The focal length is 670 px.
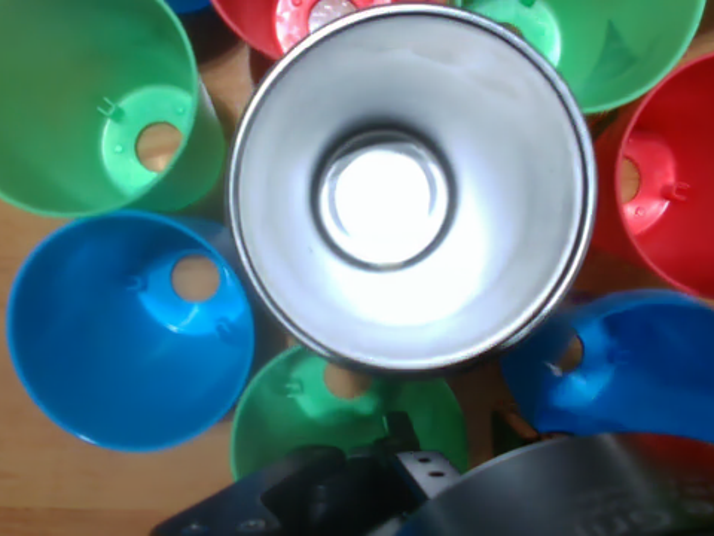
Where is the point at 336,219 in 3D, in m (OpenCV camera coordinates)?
(-0.009, -0.021, 0.297)

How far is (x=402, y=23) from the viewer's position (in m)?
0.17

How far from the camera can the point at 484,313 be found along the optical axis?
0.644 feet

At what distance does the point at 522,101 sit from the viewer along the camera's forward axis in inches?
7.23

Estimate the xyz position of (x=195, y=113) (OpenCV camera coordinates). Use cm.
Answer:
(-4.8, -4.6, 19.9)

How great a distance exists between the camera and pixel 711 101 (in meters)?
0.24

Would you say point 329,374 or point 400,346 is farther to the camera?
point 329,374

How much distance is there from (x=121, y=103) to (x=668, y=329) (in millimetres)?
238

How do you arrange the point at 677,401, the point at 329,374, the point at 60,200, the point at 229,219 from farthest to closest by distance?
the point at 329,374, the point at 677,401, the point at 60,200, the point at 229,219

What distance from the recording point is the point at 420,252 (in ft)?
0.97

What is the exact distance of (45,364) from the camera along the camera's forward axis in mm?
216

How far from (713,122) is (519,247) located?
0.11m

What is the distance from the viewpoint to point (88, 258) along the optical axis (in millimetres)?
235

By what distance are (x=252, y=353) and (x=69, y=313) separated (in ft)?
0.24

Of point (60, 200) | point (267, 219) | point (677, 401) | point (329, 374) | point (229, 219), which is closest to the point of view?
point (229, 219)

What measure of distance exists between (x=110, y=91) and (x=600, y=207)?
19.9 centimetres

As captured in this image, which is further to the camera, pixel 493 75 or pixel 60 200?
pixel 60 200

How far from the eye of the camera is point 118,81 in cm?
27.8

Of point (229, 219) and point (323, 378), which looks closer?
point (229, 219)

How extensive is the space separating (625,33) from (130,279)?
215mm

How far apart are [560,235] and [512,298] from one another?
0.02 metres

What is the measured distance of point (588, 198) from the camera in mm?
169

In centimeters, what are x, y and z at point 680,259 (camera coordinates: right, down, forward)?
(12.8, -0.3, 27.1)
